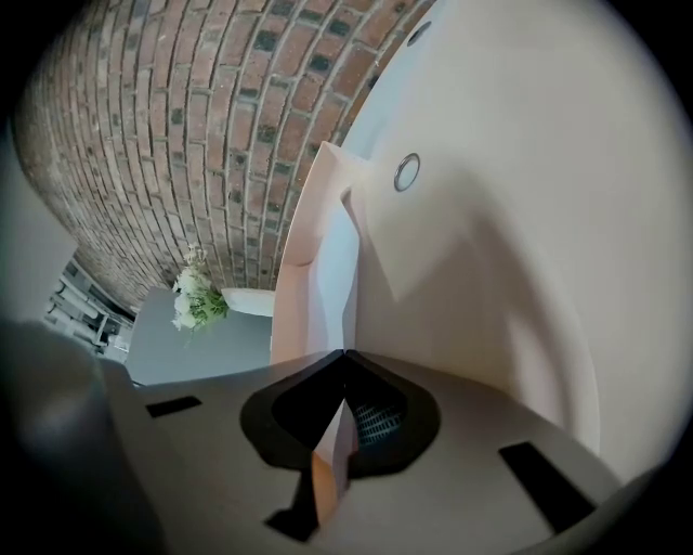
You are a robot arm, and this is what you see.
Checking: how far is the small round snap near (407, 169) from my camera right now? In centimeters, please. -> Approximately 10.2 cm
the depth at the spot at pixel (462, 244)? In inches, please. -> Approximately 2.5 in
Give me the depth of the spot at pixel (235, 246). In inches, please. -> Approximately 21.1 in
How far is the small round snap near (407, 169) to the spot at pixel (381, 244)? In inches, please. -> Approximately 2.3 in
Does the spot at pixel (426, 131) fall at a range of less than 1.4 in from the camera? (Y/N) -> N
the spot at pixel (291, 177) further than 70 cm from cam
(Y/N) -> N
